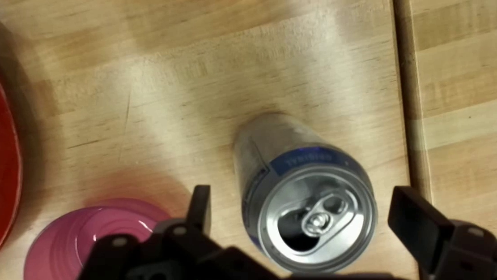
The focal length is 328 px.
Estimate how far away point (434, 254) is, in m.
0.126
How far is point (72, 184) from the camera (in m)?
0.257
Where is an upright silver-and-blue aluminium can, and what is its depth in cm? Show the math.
Location: (308, 197)
Opposite edges: (240, 202), (370, 182)
Span in the image = √((370 - 240)² + (202 - 182)²) = 132 px
True span ≈ 6.2 cm
Depth = focal length × true span / span in the image = 328 × 6.2 / 132 = 15.4 cm
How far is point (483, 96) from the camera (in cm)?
26.2
